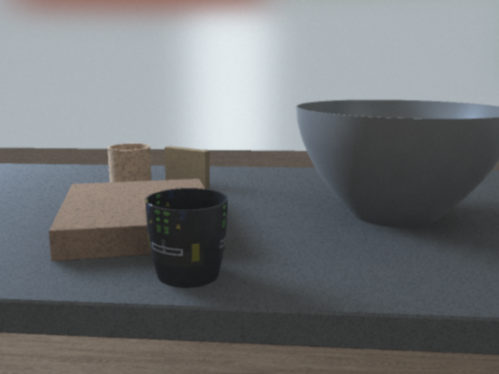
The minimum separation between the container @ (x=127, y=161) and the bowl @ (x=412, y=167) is 8.6 inches.
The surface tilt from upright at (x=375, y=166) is 24 deg.
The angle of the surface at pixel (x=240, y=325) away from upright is 0 deg.
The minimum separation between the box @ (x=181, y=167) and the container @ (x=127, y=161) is 1.2 inches.
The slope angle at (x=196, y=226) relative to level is 88 deg.
